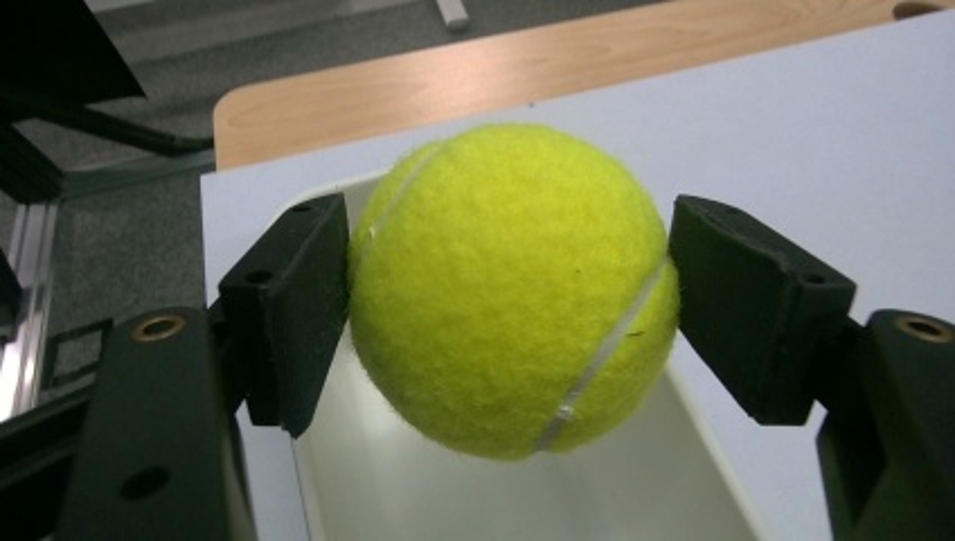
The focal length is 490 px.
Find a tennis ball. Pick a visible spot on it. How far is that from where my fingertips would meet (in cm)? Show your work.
Where the fingertips would meet: pixel (498, 249), depth: about 10.8 cm
Tennis ball: pixel (512, 273), depth: about 8.6 cm
Forward = object depth - fingertip depth = 8.6 - 10.8 = -2.2 cm
Right of the fingertips: about 0.1 cm
Down from the fingertips: about 0.5 cm
Straight-line distance = sqrt(forward^2 + right^2 + down^2) = sqrt((-2.2)^2 + 0.1^2 + 0.5^2) = 2.3 cm
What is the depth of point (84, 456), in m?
0.052
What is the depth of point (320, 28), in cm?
146.0
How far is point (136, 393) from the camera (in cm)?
6.0
